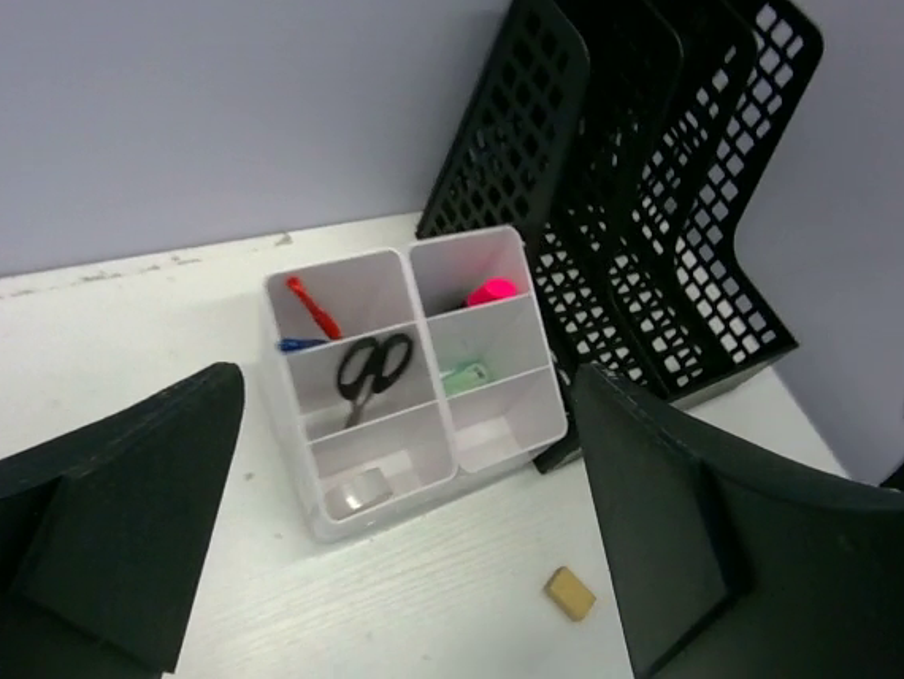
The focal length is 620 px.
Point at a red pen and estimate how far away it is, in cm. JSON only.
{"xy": [294, 283], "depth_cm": 39.1}
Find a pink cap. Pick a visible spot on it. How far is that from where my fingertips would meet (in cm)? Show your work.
Where the fingertips would meet: pixel (406, 374), depth ≈ 14.9 cm
Pink cap: pixel (498, 289), depth ≈ 46.5 cm
Ahead = object depth - fingertip depth = 46.5 - 14.9 = 31.6 cm
Right of the fingertips ≈ 5.6 cm
Down from the fingertips ≈ -2.9 cm
Straight-line distance = √(ahead² + right² + down²) = √(31.6² + 5.6² + (-2.9)²) = 32.2 cm
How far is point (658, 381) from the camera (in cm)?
58.5
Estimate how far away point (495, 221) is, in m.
0.500
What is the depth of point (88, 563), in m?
0.084
